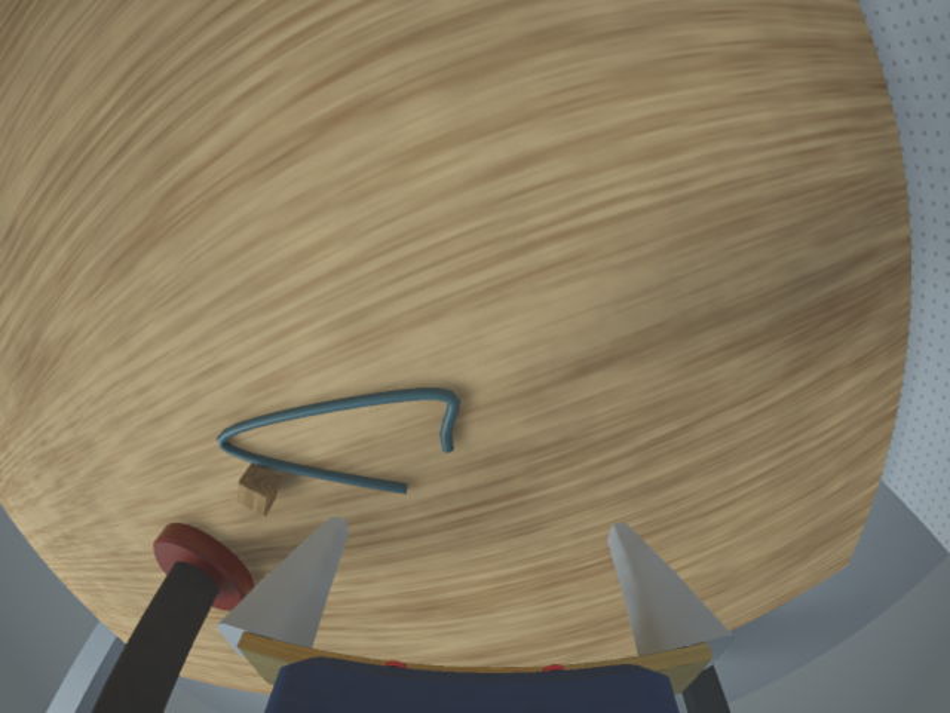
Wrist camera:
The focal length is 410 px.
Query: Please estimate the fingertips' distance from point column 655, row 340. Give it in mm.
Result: 116 millimetres.
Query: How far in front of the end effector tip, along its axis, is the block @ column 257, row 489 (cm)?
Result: 4.7 centimetres.
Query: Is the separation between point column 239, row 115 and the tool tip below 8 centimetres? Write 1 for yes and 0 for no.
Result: 0
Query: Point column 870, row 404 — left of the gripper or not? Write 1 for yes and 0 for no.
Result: 0
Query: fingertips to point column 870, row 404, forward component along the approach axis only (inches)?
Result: 2.7 inches.
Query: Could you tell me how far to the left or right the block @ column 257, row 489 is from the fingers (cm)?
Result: Left by 12.1 centimetres.
